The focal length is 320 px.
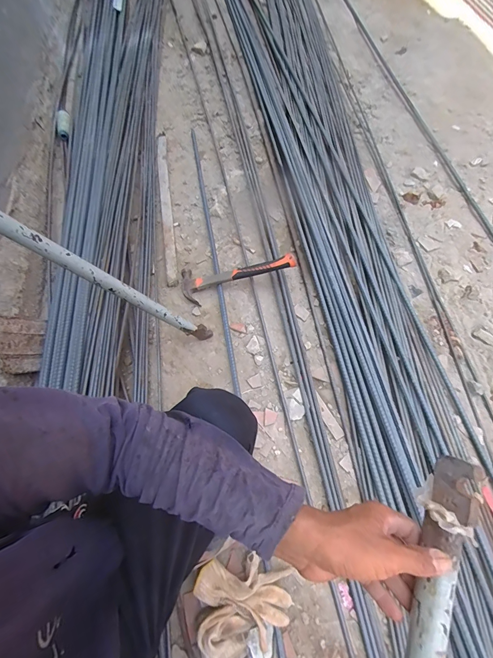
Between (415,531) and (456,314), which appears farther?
(456,314)

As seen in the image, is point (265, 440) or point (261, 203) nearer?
point (265, 440)

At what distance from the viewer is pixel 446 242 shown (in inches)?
41.37

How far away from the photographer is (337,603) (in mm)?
633

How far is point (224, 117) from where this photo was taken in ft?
4.60

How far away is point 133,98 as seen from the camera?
55.45 inches

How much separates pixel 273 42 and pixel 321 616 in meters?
2.38

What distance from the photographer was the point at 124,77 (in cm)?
157.6

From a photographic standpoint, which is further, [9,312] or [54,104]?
[54,104]

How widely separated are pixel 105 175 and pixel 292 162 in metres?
0.68

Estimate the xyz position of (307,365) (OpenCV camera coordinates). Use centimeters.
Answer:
(16.0, 9.5, 85.5)

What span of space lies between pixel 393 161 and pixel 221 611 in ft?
4.78

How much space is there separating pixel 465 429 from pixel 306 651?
1.884 ft

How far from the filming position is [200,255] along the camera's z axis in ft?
3.38

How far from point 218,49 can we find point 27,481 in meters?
2.14

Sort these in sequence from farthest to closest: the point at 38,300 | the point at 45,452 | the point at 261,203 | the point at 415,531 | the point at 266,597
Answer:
the point at 261,203
the point at 38,300
the point at 266,597
the point at 415,531
the point at 45,452

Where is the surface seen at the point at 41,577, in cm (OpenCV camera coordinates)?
(-13.5, 16.4, 21.4)

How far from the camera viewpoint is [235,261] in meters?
1.01

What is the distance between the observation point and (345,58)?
5.430ft

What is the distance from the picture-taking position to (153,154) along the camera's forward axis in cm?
123.4

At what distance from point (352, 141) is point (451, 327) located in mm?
861

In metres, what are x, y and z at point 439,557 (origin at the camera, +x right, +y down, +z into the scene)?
(0.170, 0.201, 0.286)

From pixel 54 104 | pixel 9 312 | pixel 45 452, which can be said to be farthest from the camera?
pixel 54 104
